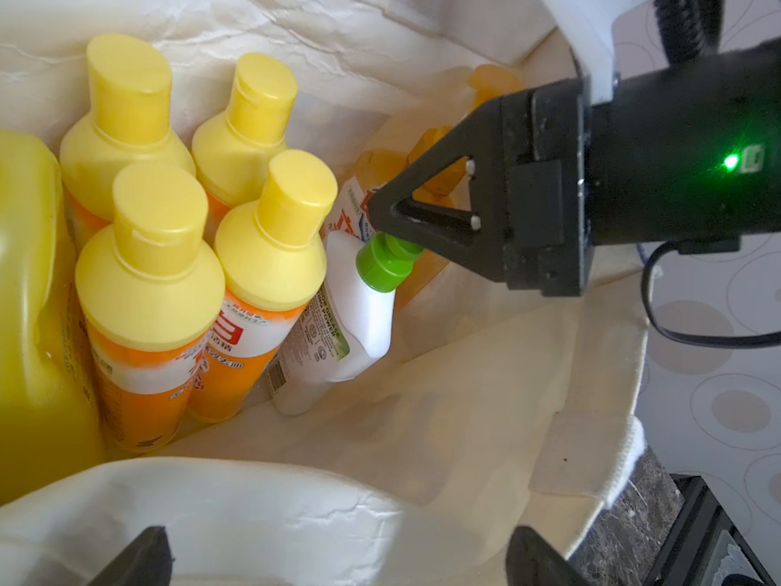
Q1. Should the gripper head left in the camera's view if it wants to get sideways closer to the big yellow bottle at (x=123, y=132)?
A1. Yes

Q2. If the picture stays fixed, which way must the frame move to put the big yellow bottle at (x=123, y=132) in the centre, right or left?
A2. Left

